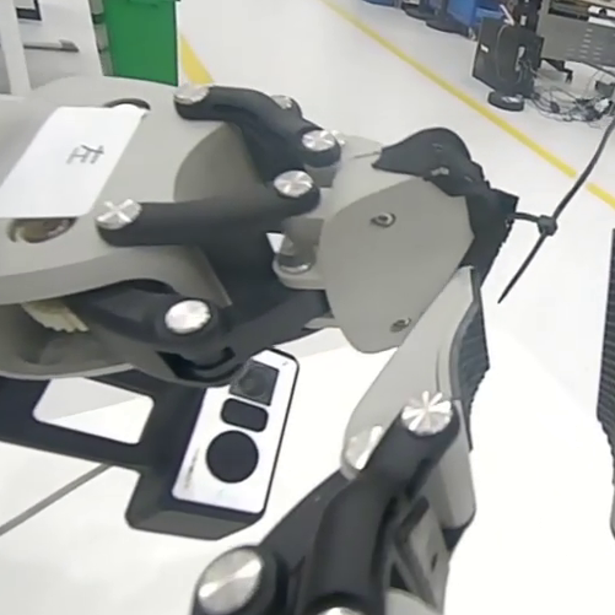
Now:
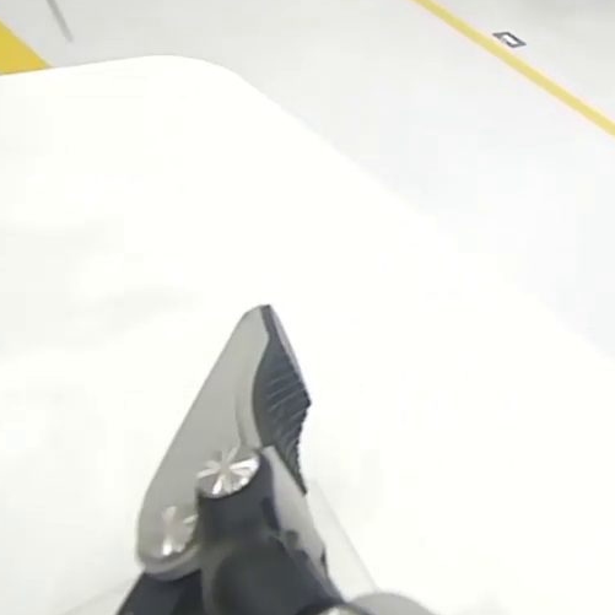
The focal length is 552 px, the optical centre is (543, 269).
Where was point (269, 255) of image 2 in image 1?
[540, 534]
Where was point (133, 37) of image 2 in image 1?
hidden
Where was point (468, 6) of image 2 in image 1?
out of view
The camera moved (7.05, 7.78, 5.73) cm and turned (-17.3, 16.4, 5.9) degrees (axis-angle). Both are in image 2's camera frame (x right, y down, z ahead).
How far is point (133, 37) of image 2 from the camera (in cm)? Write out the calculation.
In image 1: hidden, so can't triangulate
Depth by eye ≈ 151.4 cm
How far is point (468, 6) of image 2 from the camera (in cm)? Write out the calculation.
In image 1: out of view, so can't triangulate
Depth by eye ≈ 249.7 cm
